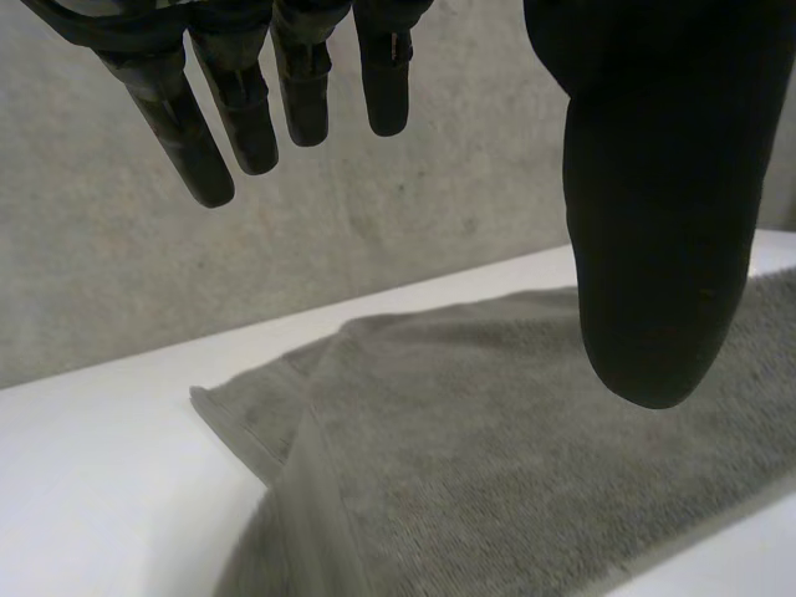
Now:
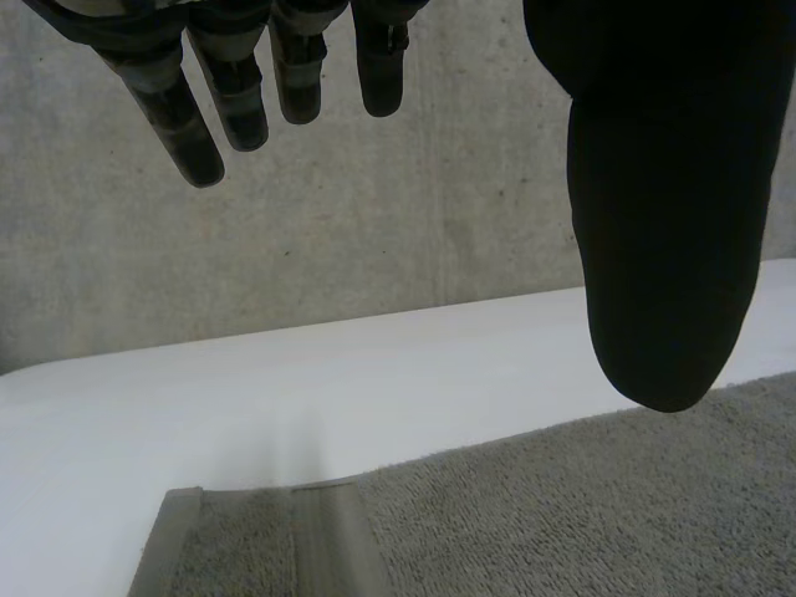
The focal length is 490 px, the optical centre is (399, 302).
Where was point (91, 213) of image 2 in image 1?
out of view
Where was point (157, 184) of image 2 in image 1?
[57, 209]
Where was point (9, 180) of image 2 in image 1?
out of view
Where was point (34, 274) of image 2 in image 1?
out of view
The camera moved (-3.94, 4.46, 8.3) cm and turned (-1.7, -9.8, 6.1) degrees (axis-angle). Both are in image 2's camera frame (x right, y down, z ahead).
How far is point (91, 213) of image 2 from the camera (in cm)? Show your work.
Same point in image 1: out of view, so can't triangulate
Depth ≈ 55.2 cm
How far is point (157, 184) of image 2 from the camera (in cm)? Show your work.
Same point in image 1: (57, 209)
Lens distortion: small
With the camera's turn undone = (57, 209) rotated by (1.7, 9.8, -6.1) degrees = (160, 233)
Shift in y = 233 − 184 = 49 px
Pixels from centre = 233 − 302 = -69 px
Depth = (focal length × move down − pixels from centre × move ahead) ÷ shift = (490 × 4.46 − (-69) × 8.3) ÷ 49 = (2185.4 − (-572.7)) ÷ 49 = 2758.1 ÷ 49 = 56.3 cm
